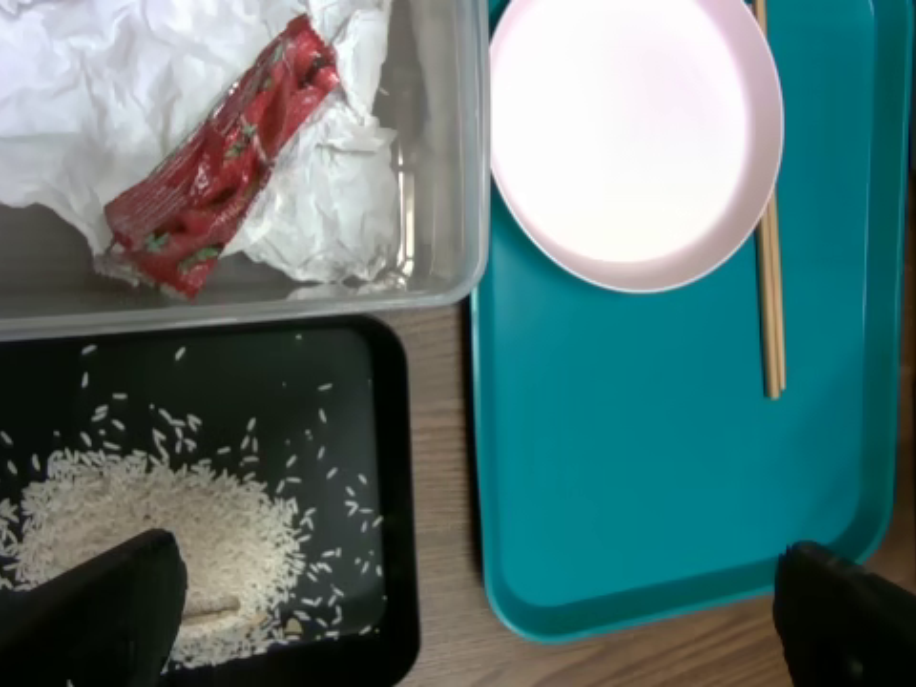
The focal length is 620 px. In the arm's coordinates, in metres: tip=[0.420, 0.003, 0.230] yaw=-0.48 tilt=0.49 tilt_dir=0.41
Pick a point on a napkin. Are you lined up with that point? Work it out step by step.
Napkin: pixel (63, 96)
Going straight down, the gripper lands at: (334, 375)
Gap right in the picture ≈ -0.111 m
Gap up in the picture ≈ 0.123 m
Picture right, in the arm's axes = (cos(yaw), sin(yaw)) = (cos(-0.48), sin(-0.48)) = (0.887, -0.462)
Picture up, in the arm's axes = (-sin(yaw), cos(yaw)) = (0.462, 0.887)
Move = gap right × picture right + gap up × picture up = -0.111 × (0.887, -0.462) + 0.123 × (0.462, 0.887) = (-0.042, 0.160) m
Goal = tip + move = (0.420, 0.003) + (-0.042, 0.160) = (0.378, 0.163) m
Distance to move = √((-0.042)² + 0.160²) = 0.165 m
Lined up (within 0.02 m)? 0.165 ≥ 0.02, so no
